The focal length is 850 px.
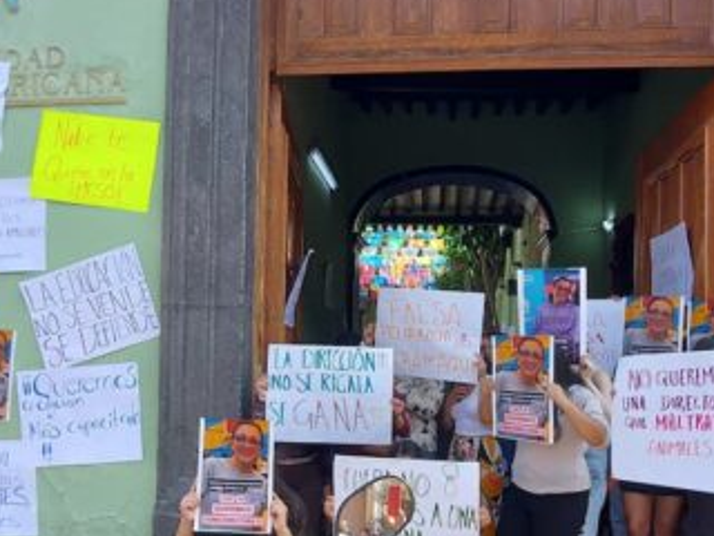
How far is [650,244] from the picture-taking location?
19.0 ft

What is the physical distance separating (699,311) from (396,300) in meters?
1.53

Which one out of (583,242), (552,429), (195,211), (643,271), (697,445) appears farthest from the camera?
(583,242)

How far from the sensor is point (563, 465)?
12.6 ft

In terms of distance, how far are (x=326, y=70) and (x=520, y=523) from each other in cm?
263

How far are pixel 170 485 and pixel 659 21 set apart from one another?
3.53 metres

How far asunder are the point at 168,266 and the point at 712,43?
308cm

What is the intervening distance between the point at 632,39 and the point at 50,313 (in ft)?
11.2

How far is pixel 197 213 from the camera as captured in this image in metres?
4.47

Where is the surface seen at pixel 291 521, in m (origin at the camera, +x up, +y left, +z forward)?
(-1.08, 0.28, 3.57)

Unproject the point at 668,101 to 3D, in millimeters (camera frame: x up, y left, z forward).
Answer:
(1265, -2382, 6423)

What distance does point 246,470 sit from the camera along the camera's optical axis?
130 inches

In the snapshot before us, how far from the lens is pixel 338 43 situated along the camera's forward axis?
4.78 meters

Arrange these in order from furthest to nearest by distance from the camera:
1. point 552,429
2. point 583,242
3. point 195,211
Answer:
1. point 583,242
2. point 195,211
3. point 552,429

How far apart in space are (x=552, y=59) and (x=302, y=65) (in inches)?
54.0

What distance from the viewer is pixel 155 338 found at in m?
4.46

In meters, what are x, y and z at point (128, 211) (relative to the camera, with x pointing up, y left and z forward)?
(0.29, 1.20, 4.55)

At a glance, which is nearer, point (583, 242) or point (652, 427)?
point (652, 427)

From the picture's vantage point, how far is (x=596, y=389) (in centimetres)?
376

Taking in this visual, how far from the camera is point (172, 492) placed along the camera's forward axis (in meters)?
4.32

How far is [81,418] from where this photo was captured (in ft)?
14.7

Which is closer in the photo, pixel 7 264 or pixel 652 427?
pixel 652 427

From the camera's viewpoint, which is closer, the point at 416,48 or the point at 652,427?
the point at 652,427
